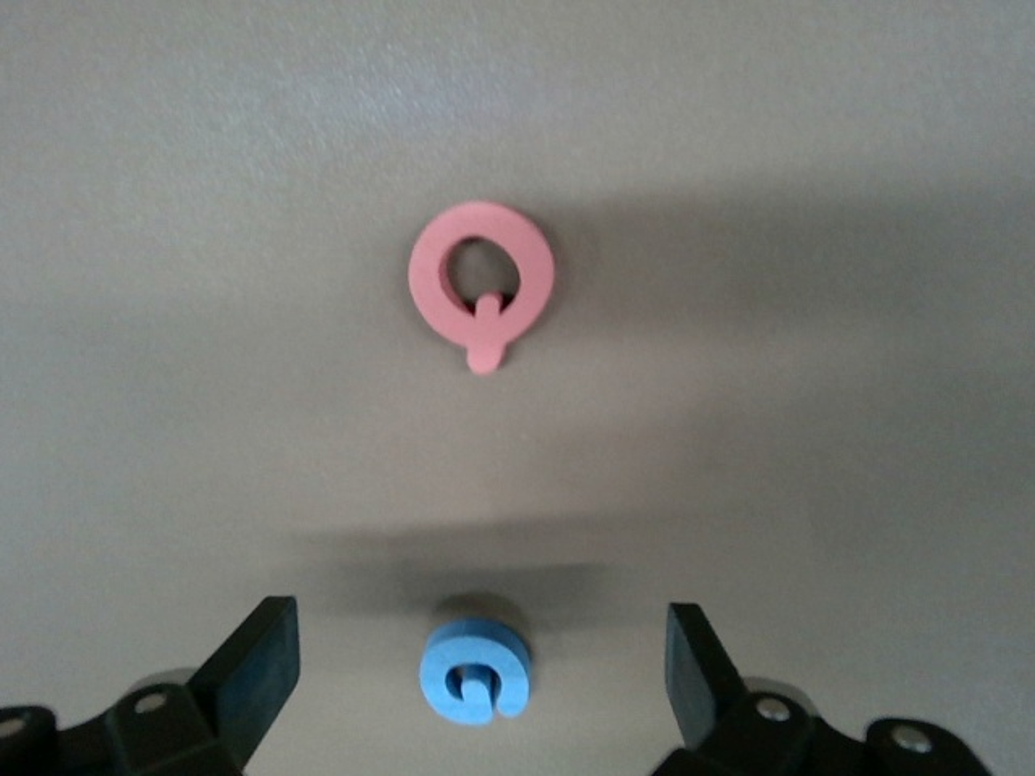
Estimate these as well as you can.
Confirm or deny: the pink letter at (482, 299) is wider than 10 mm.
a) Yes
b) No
a
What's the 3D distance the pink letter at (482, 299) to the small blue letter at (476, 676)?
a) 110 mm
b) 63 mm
a
